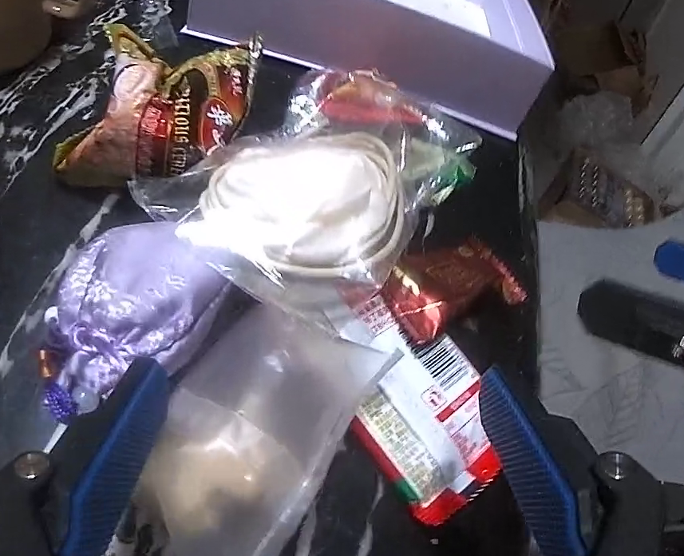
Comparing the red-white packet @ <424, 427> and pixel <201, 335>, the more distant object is the red-white packet @ <424, 427>.
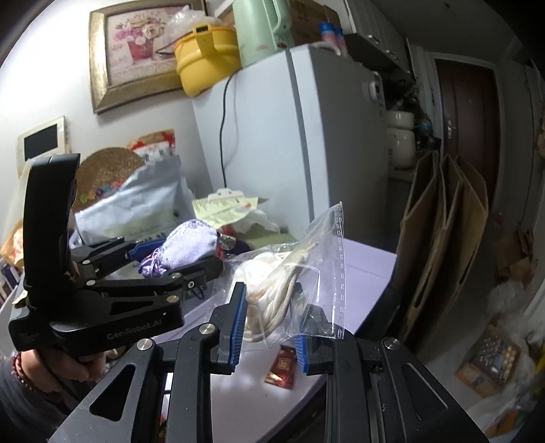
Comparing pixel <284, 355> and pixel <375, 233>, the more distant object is pixel <375, 233>.
